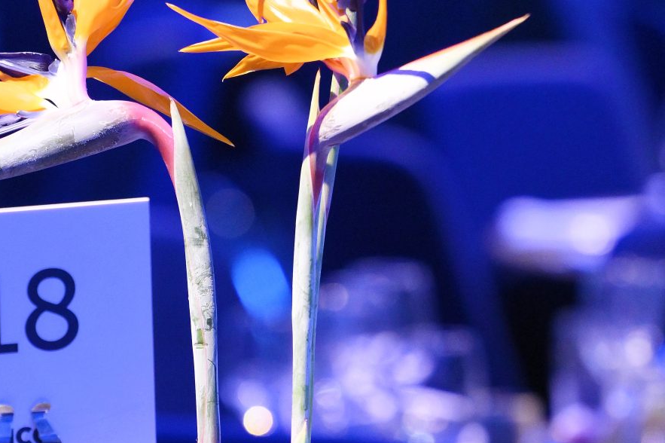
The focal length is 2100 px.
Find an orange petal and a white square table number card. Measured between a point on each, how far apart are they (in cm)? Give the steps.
Orange petal: pixel (150, 96), depth ≈ 118.4 cm
White square table number card: pixel (23, 340), depth ≈ 122.4 cm
Offset across the image ≈ 15.7 cm
Depth offset = 122.4 - 118.4 = 4.0 cm
Total distance = sqrt(offset across the image^2 + depth offset^2) = sqrt(15.7^2 + 4.0^2) = 16.2 cm
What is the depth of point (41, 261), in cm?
122.4
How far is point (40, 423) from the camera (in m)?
1.221
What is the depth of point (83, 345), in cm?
122.8
